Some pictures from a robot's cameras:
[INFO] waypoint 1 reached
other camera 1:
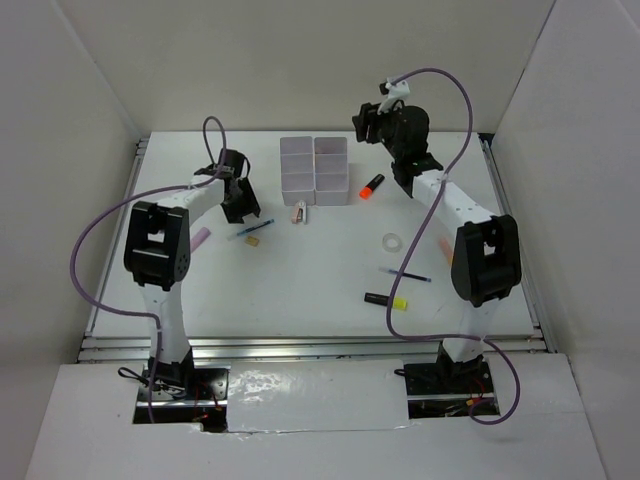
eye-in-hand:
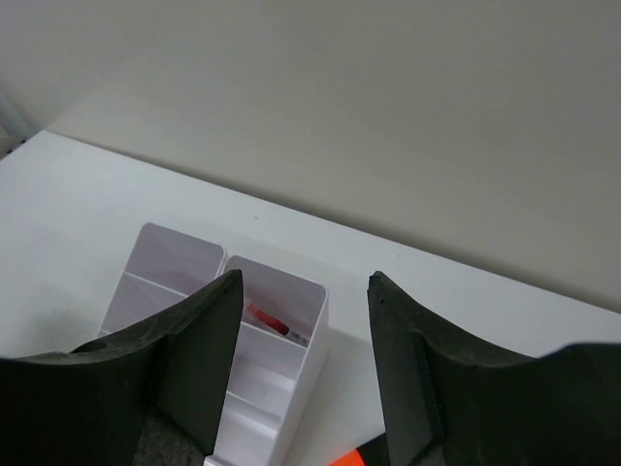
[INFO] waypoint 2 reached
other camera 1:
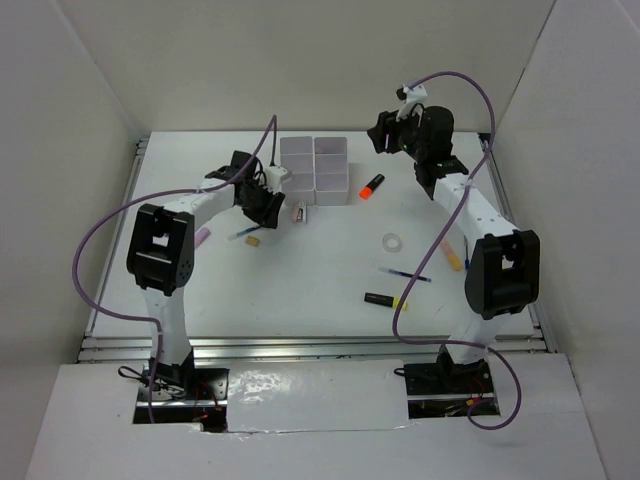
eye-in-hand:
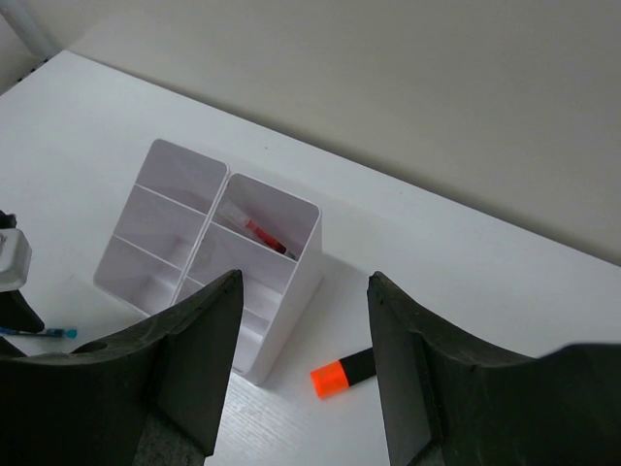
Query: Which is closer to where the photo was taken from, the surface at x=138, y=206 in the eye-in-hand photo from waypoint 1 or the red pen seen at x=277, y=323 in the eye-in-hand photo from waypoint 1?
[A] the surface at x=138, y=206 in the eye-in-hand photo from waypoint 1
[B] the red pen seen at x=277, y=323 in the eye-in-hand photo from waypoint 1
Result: [B] the red pen seen at x=277, y=323 in the eye-in-hand photo from waypoint 1
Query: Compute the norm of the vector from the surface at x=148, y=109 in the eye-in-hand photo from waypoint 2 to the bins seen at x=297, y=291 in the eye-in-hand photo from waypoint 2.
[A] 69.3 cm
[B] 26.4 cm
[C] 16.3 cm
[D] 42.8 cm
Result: [D] 42.8 cm
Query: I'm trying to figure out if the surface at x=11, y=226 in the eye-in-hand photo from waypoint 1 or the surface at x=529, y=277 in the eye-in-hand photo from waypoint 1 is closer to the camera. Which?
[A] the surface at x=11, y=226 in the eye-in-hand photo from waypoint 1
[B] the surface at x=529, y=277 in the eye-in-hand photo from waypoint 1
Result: [B] the surface at x=529, y=277 in the eye-in-hand photo from waypoint 1
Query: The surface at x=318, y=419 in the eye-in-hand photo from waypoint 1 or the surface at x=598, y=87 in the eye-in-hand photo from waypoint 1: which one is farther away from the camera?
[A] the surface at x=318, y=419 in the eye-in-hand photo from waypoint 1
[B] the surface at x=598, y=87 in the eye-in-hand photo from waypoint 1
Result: [A] the surface at x=318, y=419 in the eye-in-hand photo from waypoint 1
